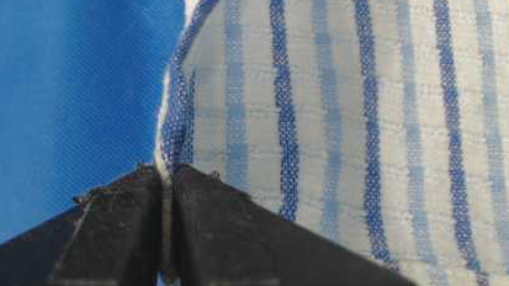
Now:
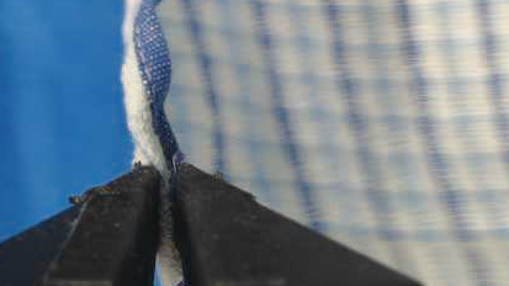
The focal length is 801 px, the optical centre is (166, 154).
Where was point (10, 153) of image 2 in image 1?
[134, 145]
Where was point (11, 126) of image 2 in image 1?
[138, 118]
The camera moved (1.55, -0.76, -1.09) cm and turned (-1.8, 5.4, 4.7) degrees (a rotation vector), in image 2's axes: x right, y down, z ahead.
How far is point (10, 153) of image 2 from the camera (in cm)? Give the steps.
Same point in image 1: (134, 145)
Lens distortion: small
With the camera's turn undone = (134, 145) rotated by (1.8, -5.4, -4.7) degrees = (56, 125)
Shift in x = 56 - 10 = 46 px
Pixels from centre = 56 - 166 = -110 px
Depth = (focal length × move right - pixels from centre × move ahead) / shift = (801 × 1.55 - (-110) × (-1.09)) / 46 = (1241.55 - 119.9) / 46 = 1121.65 / 46 = 24.4 cm
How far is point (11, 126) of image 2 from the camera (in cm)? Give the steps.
Same point in image 1: (138, 118)
Lens distortion: small
With the camera's turn undone = (138, 118) rotated by (1.8, -5.4, -4.7) degrees = (58, 98)
Shift in x = 58 - 11 = 47 px
Pixels from centre = 58 - 166 = -108 px
Depth = (focal length × move right - pixels from centre × move ahead) / shift = (801 × 1.55 - (-108) × (-1.09)) / 47 = (1241.55 - 117.72) / 47 = 1123.83 / 47 = 23.9 cm
